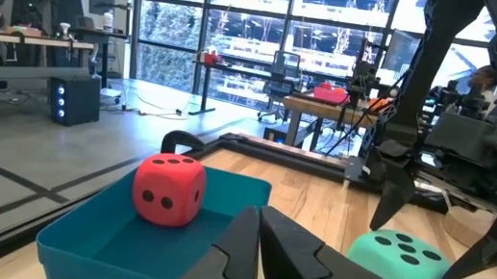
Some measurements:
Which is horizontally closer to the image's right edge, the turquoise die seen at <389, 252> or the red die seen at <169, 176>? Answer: The turquoise die.
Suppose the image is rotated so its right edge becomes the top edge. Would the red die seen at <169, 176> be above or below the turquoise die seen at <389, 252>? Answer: Below.
